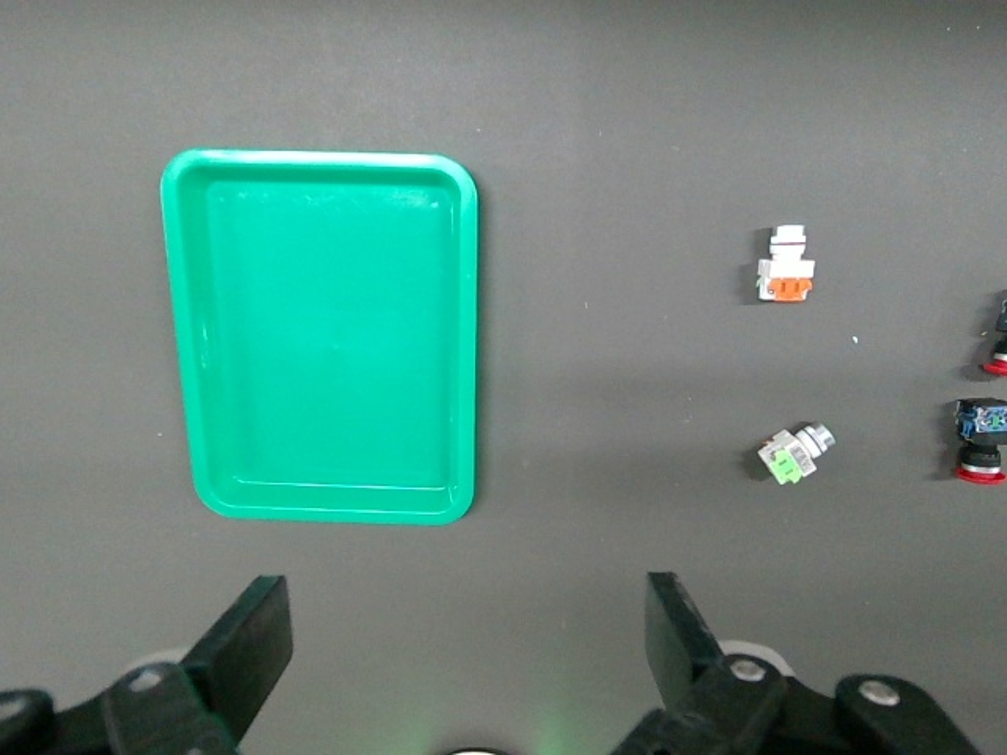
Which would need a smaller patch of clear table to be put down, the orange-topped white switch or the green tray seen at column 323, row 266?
the orange-topped white switch
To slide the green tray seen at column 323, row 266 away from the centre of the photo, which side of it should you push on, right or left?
right
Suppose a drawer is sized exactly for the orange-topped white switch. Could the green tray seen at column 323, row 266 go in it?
no
